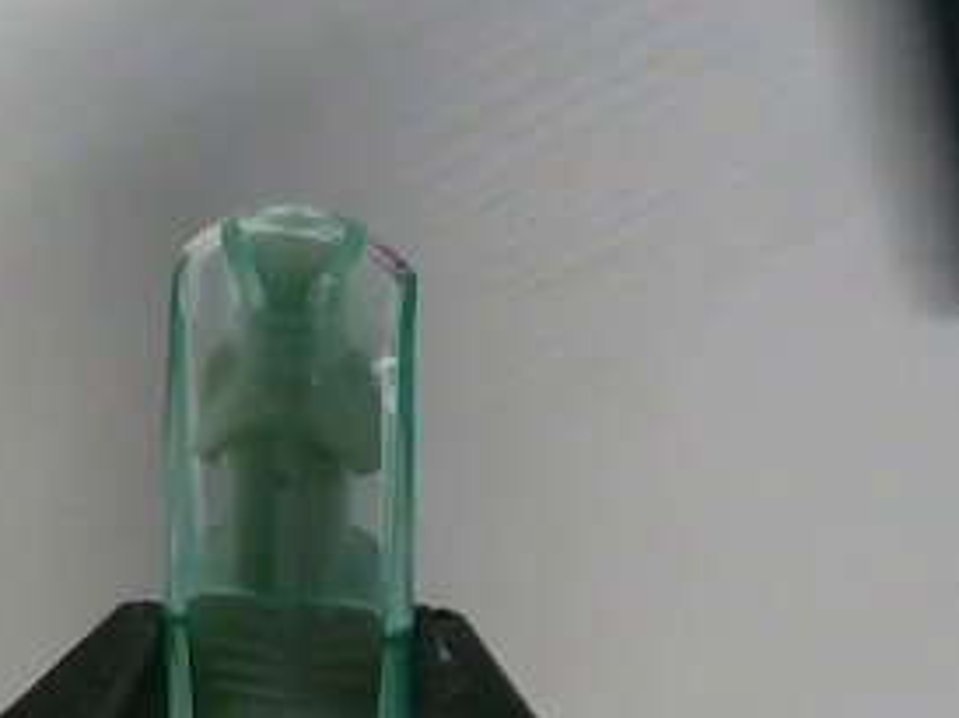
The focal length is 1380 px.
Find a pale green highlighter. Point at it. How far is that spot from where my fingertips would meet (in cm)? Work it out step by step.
Where the fingertips would meet: pixel (291, 638), depth ≈ 14.9 cm
Pale green highlighter: pixel (292, 309), depth ≈ 13.1 cm
Forward = object depth - fingertip depth = 13.1 - 14.9 = -1.8 cm
Right of the fingertips ≈ 0.1 cm
Down from the fingertips ≈ -3.3 cm
Total distance = √(forward² + right² + down²) = √((-1.8)² + 0.1² + (-3.3)²) = 3.8 cm
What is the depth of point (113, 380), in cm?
20.9
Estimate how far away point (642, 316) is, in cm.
21.5
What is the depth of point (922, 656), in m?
0.255
